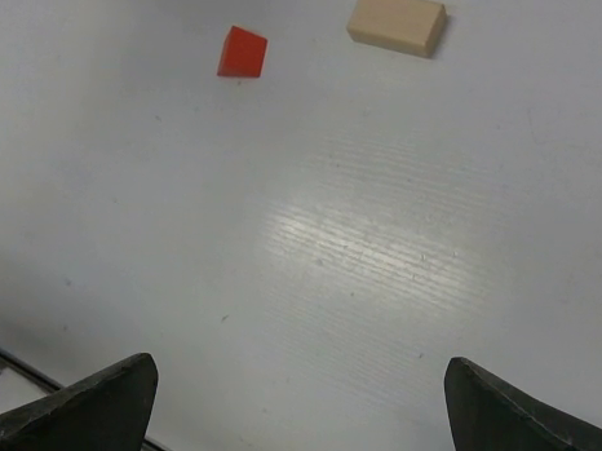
**Question:** Suppose wrapping paper unrolled sideways across the frame reached the small red block near (244, 48) first and the pale tan block near (393, 22) second. Which edge, right or left, did it start at?
**Answer:** left

**Question:** Numbering them 1 and 2 from the left in this photo, which gets number 1, the pale tan block near (393, 22) or the small red block near (244, 48)?
**Answer:** the small red block

